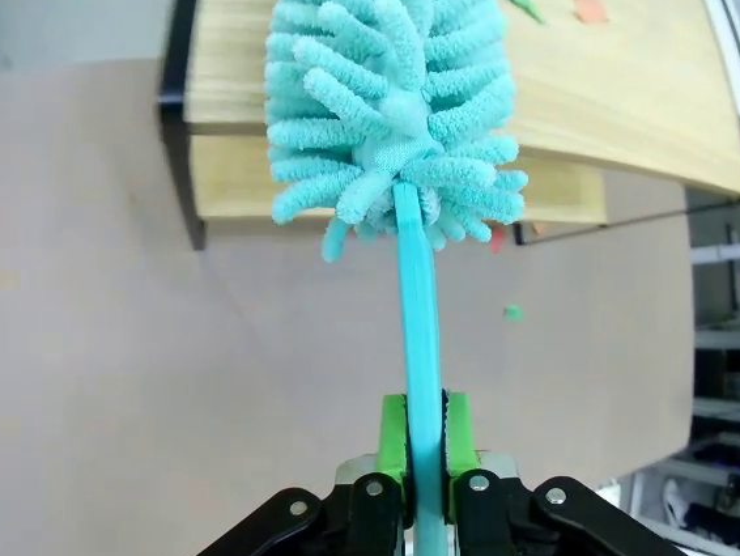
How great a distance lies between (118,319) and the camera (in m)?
0.448

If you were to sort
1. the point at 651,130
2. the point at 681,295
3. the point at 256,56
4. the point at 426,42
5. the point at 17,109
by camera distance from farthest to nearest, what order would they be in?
the point at 681,295 > the point at 17,109 > the point at 651,130 > the point at 256,56 > the point at 426,42

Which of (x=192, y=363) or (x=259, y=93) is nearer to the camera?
(x=259, y=93)

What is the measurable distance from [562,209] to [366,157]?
1.208 feet

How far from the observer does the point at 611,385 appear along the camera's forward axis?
654mm

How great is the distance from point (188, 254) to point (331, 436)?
254 millimetres

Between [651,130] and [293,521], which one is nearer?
[293,521]

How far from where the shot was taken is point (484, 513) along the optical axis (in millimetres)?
88

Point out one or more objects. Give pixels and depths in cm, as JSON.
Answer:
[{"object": "teal duster", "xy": [390, 94], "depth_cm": 11.7}]

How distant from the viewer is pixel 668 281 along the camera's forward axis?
715mm

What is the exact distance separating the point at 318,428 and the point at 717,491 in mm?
2675

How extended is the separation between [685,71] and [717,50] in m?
0.080

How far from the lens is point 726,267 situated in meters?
2.309

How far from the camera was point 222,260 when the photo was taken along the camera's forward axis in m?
0.489

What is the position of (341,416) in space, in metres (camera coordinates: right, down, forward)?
(-0.032, 0.156, 0.518)

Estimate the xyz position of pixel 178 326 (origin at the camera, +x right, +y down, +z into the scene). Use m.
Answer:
(-0.201, 0.049, 0.468)

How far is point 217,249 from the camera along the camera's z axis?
488 millimetres

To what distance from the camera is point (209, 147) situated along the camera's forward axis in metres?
0.334
